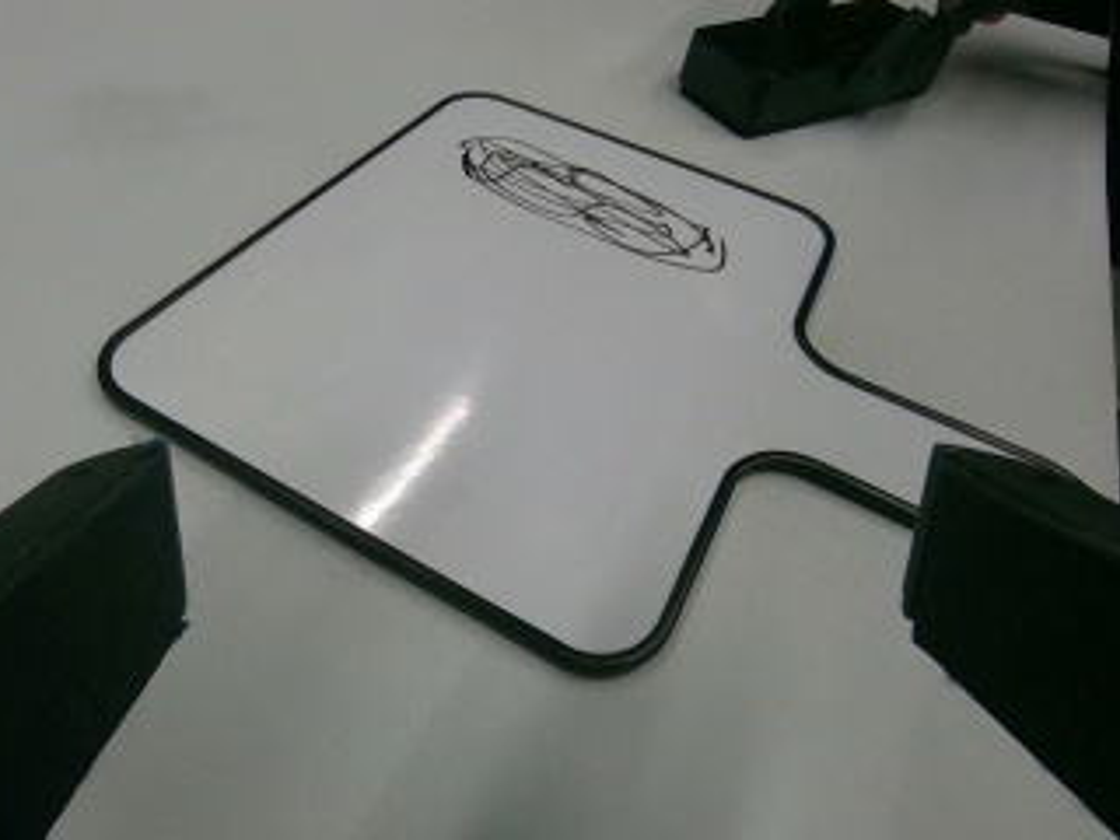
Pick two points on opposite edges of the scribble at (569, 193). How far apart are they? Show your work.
Actual size ~ 10.8 cm
Endpoints: (459, 148), (727, 259)
Size in pixels = sqrt((727 - 459)**2 + (259 - 148)**2) = 290 px
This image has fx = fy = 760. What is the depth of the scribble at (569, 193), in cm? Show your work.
Depth = focal length * actual size / size in pixels = 760 * 10.8 / 290 = 28.3 cm
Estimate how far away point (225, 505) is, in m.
0.178
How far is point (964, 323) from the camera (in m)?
0.246
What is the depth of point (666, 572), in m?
0.173
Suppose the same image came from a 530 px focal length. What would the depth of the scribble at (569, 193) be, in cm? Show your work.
Depth = focal length * actual size / size in pixels = 530 * 10.8 / 290 = 19.7 cm
